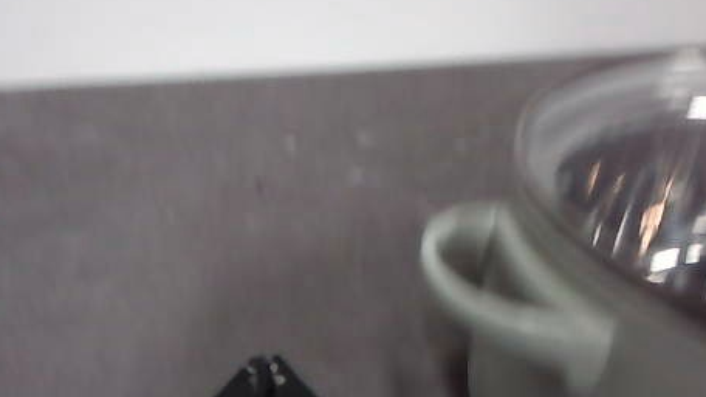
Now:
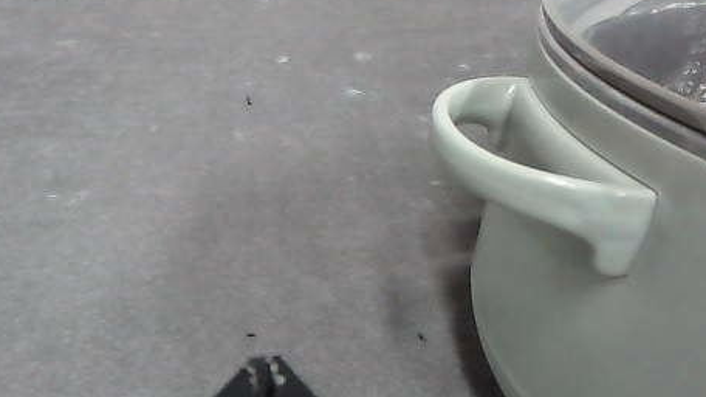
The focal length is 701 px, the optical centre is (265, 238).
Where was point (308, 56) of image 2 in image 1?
[314, 140]
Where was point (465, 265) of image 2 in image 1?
[463, 353]
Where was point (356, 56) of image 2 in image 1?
[360, 140]
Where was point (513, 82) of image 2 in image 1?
[494, 208]
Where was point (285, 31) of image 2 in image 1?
[292, 115]
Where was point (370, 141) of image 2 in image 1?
[374, 227]
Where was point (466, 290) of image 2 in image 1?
[464, 382]
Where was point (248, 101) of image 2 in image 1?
[258, 188]
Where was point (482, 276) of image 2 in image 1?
[478, 377]
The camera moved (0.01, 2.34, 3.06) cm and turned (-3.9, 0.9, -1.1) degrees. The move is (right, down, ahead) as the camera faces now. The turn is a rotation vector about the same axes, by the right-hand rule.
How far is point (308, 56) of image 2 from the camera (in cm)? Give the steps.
In image 1: (314, 140)
Lens distortion: small
Without the rotation = (314, 140) rotated by (3.9, -0.9, 1.1) degrees = (306, 92)
Parallax in y = 92 - 56 = 36 px
Pixels from centre = 92 - 238 = -146 px
Depth = (focal length · move down - pixels from centre · move ahead) / parallax = (701 · 2.34 - (-146) · 3.06) / 36 = (1640.34 - (-446.76)) / 36 = 2087.1 / 36 = 58.0 cm
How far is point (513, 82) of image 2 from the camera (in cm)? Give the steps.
In image 1: (494, 208)
Lens distortion: small
Without the rotation = (494, 208) rotated by (3.9, -0.9, 1.1) degrees = (484, 165)
Parallax in y = 165 - 82 = 83 px
Pixels from centre = 165 - 238 = -73 px
Depth = (focal length · move down - pixels from centre · move ahead) / parallax = (701 · 2.34 - (-73) · 3.06) / 83 = (1640.34 - (-223.38)) / 83 = 1863.72 / 83 = 22.5 cm
